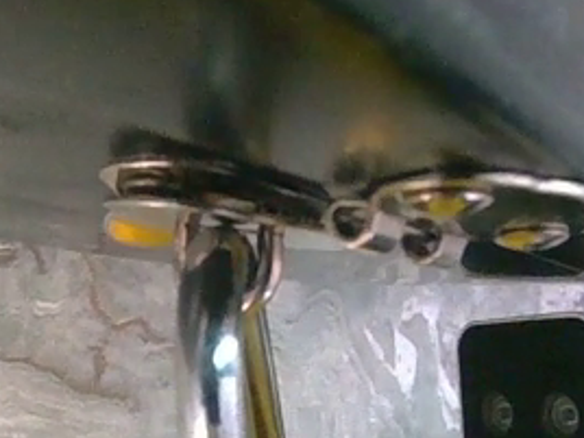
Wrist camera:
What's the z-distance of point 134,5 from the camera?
about 0.04 m

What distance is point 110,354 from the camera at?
about 0.18 m

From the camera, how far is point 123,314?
about 0.19 m

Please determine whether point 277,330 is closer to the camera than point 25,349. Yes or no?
no

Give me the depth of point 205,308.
about 0.06 m

